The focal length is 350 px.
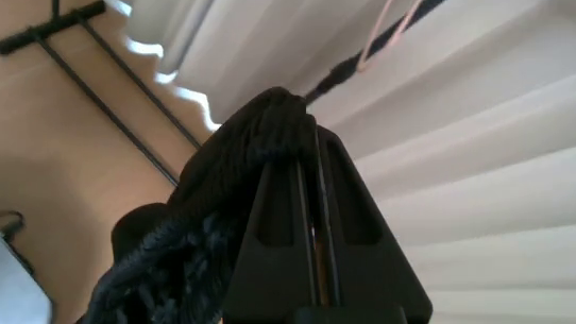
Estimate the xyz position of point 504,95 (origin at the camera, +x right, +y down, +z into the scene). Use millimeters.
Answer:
(430, -133, 696)

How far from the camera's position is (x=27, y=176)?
1.03 meters

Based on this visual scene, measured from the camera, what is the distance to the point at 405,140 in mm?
893

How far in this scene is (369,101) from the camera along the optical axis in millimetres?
977

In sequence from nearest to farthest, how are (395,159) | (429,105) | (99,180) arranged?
(429,105) → (395,159) → (99,180)

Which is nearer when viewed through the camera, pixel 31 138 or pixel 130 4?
pixel 31 138

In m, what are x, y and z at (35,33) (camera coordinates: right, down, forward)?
(-0.852, -0.435, 1.142)

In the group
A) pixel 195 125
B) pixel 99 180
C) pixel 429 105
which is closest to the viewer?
pixel 429 105

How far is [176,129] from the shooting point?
52.22 inches

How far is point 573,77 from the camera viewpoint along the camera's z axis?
61.1cm

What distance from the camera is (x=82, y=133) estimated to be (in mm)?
1148

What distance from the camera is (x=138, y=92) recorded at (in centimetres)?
129.4

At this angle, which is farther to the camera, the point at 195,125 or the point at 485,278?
the point at 195,125

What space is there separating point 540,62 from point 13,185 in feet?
4.42

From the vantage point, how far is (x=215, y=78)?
4.124 feet

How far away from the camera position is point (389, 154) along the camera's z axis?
962 millimetres

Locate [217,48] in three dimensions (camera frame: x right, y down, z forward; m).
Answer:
(-0.227, -0.368, 1.118)

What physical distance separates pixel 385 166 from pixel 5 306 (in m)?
0.97

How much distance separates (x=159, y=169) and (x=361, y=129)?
2.358 ft

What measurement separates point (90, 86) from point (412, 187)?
1.12 m

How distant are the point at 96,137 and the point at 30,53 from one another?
1.165 ft

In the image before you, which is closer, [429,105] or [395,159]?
[429,105]

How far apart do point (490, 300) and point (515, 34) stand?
0.80m
